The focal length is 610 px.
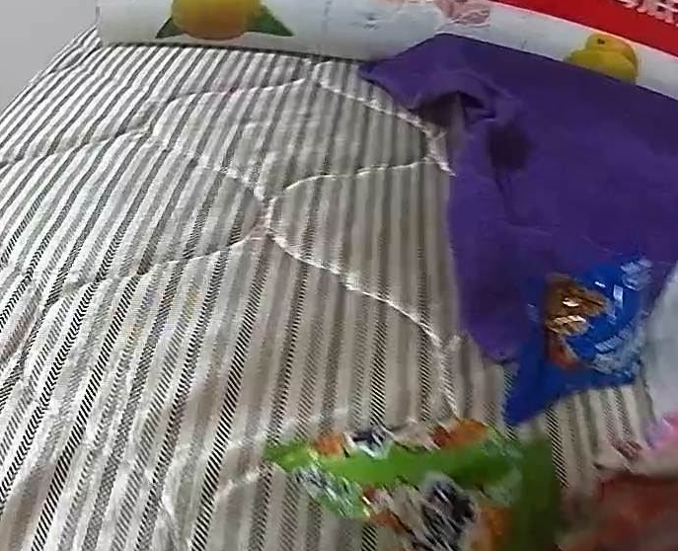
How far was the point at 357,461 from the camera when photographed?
0.141 m

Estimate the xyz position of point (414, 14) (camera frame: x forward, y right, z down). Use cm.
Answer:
(35.0, 4.1, -16.4)

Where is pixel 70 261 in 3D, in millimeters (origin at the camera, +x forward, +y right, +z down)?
(227, -107, -10)

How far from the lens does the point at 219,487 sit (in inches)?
6.53

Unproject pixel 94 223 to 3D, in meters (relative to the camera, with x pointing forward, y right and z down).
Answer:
(0.245, -0.104, -0.026)

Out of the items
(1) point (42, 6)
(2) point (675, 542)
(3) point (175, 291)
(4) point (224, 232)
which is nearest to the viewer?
(2) point (675, 542)

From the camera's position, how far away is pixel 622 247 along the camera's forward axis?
272mm

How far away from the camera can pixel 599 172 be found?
0.322 metres

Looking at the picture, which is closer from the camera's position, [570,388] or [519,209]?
[570,388]

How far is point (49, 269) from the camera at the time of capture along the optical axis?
0.224 metres

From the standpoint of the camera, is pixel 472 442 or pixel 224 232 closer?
pixel 472 442

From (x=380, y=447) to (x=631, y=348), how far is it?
114mm

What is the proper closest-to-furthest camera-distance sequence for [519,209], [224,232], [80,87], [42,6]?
[224,232]
[519,209]
[80,87]
[42,6]

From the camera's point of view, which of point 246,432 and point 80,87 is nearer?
point 246,432

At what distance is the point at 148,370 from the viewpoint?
19.3 cm

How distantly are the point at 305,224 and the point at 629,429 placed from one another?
0.154 m

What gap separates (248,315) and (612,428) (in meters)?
0.138

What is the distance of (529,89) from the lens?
1.173ft

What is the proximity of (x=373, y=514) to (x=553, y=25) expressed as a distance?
1.108 ft

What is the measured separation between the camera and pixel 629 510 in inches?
5.05

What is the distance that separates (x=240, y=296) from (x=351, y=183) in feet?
0.295

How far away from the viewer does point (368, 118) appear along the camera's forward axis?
0.331 meters

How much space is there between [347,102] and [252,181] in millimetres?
98
